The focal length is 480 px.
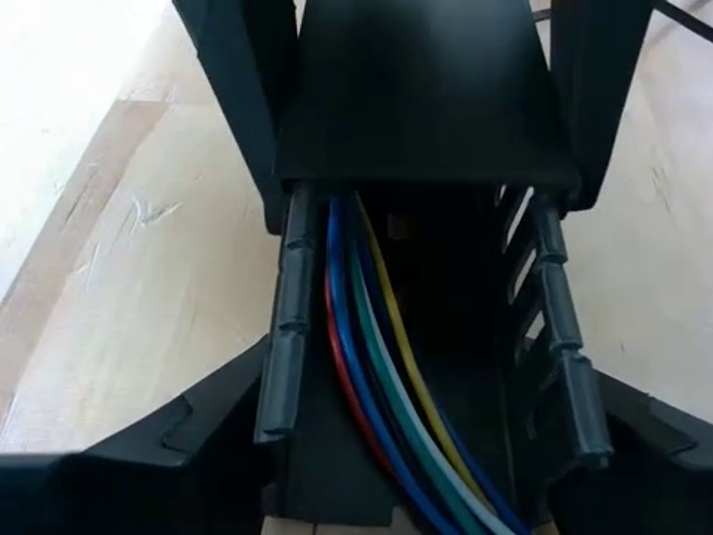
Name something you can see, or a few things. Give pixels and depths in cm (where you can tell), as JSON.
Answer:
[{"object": "cables", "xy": [381, 370]}, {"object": "black duct", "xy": [471, 388], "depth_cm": 10.4}]

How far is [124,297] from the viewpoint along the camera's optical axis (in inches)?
5.18

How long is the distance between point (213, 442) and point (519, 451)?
0.061 m

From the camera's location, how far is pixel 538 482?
8.4 cm

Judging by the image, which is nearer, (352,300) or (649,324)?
(352,300)

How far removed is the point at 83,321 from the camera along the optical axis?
128 millimetres

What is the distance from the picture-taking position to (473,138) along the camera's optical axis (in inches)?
3.41

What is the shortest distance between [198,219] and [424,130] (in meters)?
0.085

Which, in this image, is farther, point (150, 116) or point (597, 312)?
point (150, 116)

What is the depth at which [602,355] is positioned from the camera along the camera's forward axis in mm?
124

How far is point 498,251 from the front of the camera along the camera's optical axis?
0.110 m

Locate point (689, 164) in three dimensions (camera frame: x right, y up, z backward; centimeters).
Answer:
(11.3, 3.5, -16.2)

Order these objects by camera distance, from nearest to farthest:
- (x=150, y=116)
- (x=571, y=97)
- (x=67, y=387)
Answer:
(x=571, y=97) → (x=67, y=387) → (x=150, y=116)

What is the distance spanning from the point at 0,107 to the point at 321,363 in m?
0.167

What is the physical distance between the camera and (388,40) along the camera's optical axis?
0.101 metres

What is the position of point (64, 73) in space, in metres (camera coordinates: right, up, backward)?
(-0.118, 0.078, -0.192)

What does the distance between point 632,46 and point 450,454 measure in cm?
7.6

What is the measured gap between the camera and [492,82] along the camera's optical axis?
0.094 m
